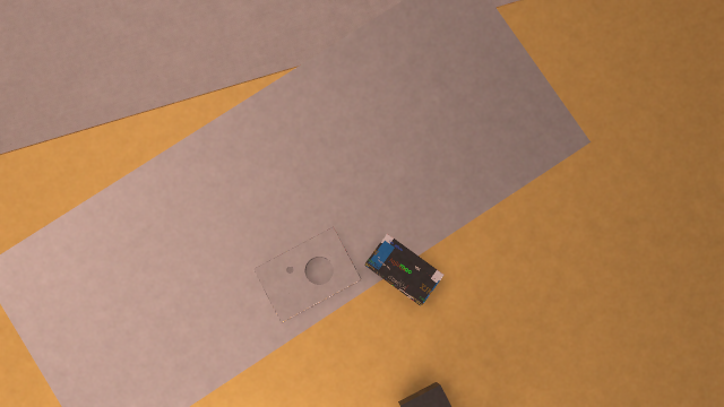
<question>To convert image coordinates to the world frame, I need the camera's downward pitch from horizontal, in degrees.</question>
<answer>82</answer>
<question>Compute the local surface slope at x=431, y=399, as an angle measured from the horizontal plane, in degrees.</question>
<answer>0</answer>
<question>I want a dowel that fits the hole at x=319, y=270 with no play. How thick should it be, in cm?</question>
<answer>3.1</answer>
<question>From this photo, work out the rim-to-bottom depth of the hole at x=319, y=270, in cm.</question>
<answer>1.3</answer>
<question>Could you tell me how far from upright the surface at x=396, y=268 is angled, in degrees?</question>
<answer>90</answer>
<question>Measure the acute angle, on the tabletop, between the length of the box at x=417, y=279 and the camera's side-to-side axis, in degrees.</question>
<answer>36</answer>
